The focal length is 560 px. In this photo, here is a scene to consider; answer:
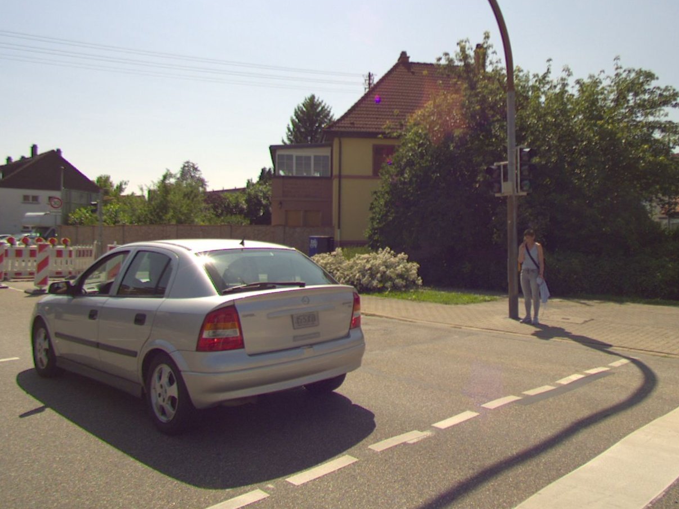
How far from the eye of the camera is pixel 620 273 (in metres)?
14.9

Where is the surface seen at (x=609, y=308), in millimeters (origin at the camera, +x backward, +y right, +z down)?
(-11805, 5893, 1158)

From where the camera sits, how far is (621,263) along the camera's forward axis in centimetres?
1526

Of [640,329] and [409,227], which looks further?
[409,227]

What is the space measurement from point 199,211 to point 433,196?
27.9 metres

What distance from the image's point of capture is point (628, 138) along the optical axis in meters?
16.0

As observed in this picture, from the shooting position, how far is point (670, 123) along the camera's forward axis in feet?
60.0

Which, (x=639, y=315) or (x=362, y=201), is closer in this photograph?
(x=639, y=315)

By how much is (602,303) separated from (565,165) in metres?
5.04

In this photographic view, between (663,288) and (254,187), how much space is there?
4947 cm

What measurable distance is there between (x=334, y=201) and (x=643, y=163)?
49.8 ft

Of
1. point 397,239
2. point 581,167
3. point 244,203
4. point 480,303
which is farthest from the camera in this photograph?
point 244,203

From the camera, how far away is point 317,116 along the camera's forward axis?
58.3m

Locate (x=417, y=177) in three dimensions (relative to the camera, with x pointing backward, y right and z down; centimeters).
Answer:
(-1828, 258, -249)

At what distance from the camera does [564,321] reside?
9762 millimetres

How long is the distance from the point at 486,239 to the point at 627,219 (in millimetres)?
4176

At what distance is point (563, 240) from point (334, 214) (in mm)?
12372

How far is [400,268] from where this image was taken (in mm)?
14676

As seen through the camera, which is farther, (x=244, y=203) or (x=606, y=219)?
(x=244, y=203)

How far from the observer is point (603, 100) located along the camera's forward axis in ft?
57.2

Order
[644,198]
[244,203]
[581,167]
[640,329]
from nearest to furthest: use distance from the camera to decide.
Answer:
[640,329], [644,198], [581,167], [244,203]

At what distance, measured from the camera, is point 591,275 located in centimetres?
1499

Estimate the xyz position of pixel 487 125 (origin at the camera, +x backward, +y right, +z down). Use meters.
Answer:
(-19.22, 5.25, -4.42)
